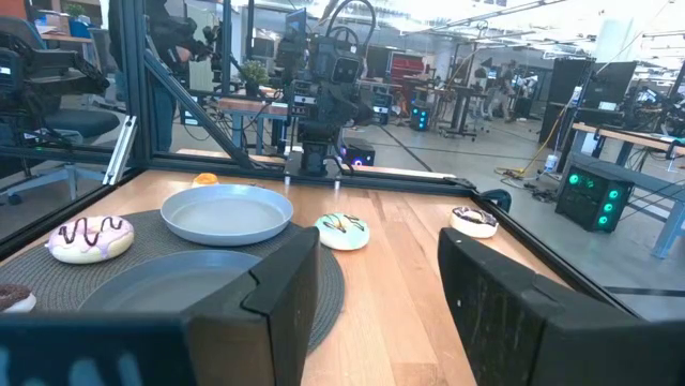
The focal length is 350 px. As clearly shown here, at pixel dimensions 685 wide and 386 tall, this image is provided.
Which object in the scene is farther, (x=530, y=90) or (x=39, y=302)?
(x=530, y=90)

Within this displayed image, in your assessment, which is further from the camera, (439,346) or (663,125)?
(663,125)

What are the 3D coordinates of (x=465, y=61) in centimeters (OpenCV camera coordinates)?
(160.8, -173.5, 454.1)

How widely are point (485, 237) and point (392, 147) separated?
3.552 metres

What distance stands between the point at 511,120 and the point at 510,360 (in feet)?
17.462

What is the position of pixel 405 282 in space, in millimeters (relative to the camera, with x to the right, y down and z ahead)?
(79, 114, 441)

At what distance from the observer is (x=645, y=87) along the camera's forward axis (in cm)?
338.4

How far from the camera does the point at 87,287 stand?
0.354 metres

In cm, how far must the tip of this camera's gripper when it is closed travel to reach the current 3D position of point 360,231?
39.5

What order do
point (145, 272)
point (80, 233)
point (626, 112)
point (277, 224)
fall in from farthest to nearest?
point (626, 112) → point (277, 224) → point (80, 233) → point (145, 272)

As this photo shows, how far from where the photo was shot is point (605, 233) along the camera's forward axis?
330.5 centimetres

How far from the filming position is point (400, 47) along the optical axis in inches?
174.45

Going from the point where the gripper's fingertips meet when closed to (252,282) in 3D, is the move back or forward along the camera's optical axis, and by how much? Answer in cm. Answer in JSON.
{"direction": "back", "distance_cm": 4.0}

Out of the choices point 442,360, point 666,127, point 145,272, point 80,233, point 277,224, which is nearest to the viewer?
point 442,360

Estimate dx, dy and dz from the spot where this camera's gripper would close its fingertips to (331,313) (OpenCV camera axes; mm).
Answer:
(-23, 109, 257)

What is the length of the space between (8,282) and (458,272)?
0.456 m

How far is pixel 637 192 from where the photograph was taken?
349.8cm

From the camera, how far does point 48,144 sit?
781 mm

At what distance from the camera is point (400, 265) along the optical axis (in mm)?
480

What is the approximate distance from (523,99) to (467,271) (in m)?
5.289

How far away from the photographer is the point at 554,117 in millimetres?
4087

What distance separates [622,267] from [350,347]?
10.548 ft

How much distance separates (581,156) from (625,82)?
0.822 m

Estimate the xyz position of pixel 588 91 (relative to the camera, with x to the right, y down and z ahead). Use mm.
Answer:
(2637, -1092, 3683)

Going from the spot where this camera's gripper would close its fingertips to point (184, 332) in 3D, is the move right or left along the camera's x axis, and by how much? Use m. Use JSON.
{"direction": "left", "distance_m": 0.026}

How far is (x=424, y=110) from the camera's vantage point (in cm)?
464.4

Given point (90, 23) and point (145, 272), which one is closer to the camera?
point (145, 272)
